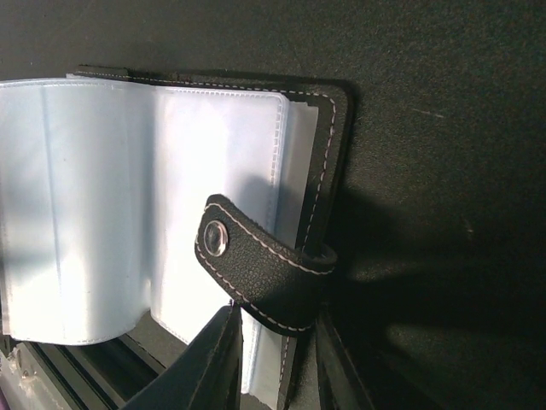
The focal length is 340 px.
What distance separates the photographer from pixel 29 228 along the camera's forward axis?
11.6 centimetres

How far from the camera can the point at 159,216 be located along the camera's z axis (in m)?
0.13

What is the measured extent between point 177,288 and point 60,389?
0.666 ft

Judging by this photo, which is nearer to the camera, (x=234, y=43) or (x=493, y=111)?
(x=493, y=111)

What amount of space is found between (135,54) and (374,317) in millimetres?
138

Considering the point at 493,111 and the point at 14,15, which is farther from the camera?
the point at 14,15

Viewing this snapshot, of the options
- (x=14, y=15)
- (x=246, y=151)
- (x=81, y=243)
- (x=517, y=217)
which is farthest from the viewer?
(x=14, y=15)

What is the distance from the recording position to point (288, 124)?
0.09 m

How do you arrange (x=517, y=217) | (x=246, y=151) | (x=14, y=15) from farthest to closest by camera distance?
(x=14, y=15) > (x=246, y=151) > (x=517, y=217)

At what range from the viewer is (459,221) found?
74mm

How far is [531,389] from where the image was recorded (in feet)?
0.23

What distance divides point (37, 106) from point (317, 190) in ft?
0.31

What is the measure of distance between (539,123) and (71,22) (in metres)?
0.21

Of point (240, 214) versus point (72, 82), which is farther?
point (72, 82)

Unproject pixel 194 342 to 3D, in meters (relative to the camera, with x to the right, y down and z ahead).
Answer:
(-0.016, 0.029, 0.071)

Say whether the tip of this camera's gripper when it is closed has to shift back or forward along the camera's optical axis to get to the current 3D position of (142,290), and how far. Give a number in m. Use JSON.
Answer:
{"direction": "forward", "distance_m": 0.041}

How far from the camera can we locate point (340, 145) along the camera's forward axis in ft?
0.28

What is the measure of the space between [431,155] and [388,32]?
31 mm

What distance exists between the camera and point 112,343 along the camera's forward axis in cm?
20.8

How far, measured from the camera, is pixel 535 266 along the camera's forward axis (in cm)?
6.6

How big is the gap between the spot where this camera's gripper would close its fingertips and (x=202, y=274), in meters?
0.03

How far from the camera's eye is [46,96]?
10.7cm

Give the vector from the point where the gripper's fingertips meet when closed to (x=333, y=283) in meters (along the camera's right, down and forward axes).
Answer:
(0.016, -0.011, 0.001)

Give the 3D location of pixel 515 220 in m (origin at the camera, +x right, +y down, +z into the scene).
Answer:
(0.050, 0.003, 0.067)

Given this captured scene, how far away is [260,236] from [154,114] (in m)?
0.07

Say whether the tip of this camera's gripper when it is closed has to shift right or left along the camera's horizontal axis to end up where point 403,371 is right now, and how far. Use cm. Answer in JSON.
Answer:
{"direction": "right", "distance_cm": 3.2}

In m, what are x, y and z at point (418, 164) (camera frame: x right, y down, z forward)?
(0.035, -0.010, 0.078)
